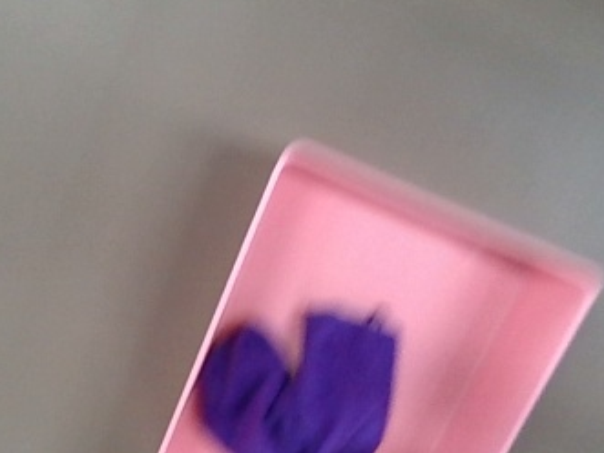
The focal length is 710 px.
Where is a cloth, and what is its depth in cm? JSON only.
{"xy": [302, 406], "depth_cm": 57.9}
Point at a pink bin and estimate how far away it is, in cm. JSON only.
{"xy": [502, 389], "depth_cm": 56.1}
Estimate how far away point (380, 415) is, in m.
0.59
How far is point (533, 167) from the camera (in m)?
0.57
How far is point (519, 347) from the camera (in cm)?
55.9
